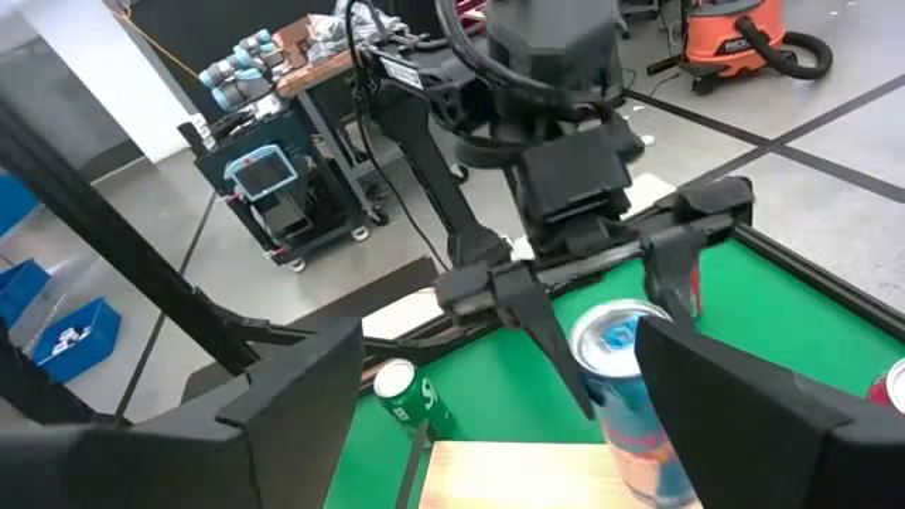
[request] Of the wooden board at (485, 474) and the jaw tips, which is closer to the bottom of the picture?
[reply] The wooden board at (485, 474) is nearer the bottom of the picture than the jaw tips.
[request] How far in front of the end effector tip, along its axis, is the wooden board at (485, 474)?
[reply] The wooden board at (485, 474) is 8.5 inches ahead.
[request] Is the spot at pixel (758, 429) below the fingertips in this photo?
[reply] Yes.
